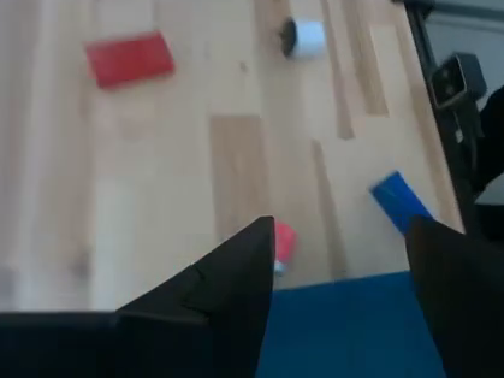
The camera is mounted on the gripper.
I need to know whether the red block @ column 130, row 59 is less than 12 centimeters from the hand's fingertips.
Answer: no
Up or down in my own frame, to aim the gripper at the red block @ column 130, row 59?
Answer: up
